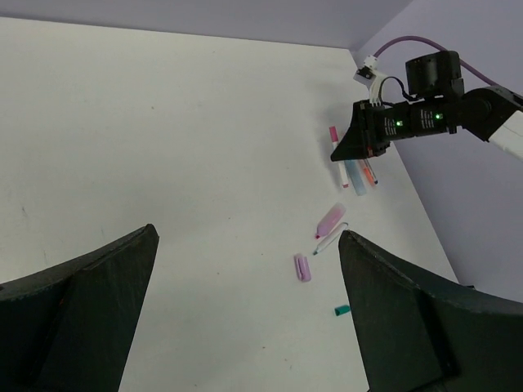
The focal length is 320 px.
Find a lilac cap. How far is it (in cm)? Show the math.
Location: (300, 260)
Opposite edges: (299, 254), (305, 281)
Span in pixels = √((305 - 299)² + (281 - 254)²) = 28 px
Real span ≈ 4.4 cm
Depth = focal length · real span / span in pixels = 320 · 4.4 / 28 = 50.3 cm
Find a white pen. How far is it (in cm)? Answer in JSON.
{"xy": [319, 249], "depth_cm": 57.8}
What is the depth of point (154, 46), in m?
0.536
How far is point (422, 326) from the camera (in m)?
0.074
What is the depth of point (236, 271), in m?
0.480
